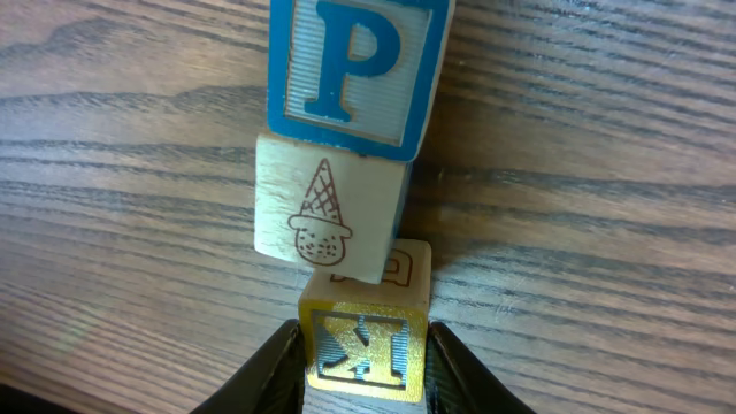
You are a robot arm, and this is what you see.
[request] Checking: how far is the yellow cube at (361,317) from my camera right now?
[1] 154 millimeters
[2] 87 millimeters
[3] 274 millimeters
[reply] 2
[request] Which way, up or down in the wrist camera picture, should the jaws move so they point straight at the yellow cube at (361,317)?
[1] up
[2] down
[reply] 1
